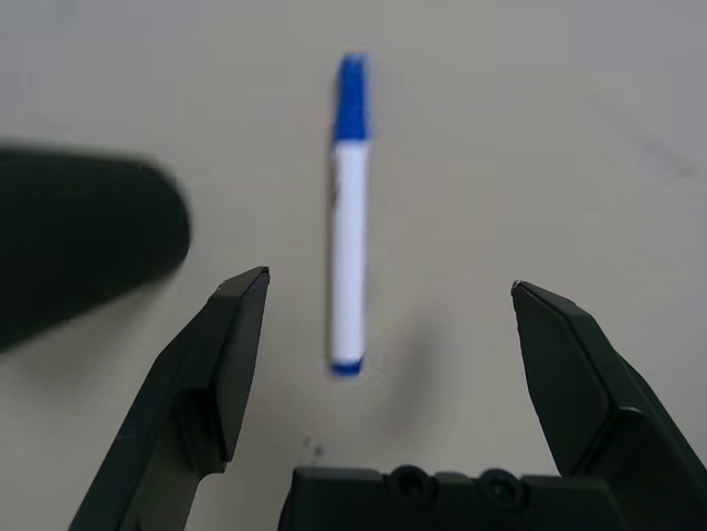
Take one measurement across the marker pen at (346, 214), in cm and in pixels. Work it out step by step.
True size ≈ 1.8 cm
Edges: (328, 214), (367, 215)
Size in the image = √((367 - 328)² + (215 - 214)²) = 39 px
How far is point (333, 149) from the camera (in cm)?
19.0
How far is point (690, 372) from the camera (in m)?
0.17
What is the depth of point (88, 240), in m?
0.14
